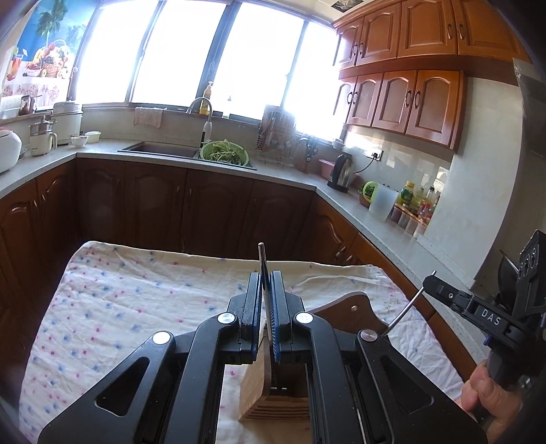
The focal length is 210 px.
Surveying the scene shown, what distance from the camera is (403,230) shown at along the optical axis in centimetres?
88.6

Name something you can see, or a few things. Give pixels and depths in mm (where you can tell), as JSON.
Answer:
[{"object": "wooden slotted block", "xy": [254, 393]}, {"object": "brown wooden board", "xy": [355, 307], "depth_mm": 164}, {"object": "thin utensil", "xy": [262, 260]}, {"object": "flowered cloth", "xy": [119, 294], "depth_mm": 284}]

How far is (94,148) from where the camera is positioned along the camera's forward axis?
35.62 inches

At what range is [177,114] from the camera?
130.7 centimetres

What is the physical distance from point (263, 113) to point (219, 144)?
0.405 meters

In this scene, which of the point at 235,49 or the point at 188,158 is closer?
the point at 188,158

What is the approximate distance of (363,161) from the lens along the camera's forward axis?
154.9 cm

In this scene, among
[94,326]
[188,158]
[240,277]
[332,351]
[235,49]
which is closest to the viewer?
[332,351]

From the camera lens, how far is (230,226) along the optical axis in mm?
1210

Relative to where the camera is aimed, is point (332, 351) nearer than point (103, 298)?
Yes

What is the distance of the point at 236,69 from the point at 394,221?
1.622 m

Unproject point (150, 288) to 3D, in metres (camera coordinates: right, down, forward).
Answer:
(-0.198, 0.113, 0.321)

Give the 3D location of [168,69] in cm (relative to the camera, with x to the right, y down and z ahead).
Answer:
(-78.1, -128.4, 127.6)

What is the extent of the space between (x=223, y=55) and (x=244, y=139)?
811mm

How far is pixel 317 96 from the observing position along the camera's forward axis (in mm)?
1611

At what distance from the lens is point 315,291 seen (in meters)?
0.428

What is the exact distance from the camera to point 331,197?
1037 millimetres

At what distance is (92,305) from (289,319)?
340 mm
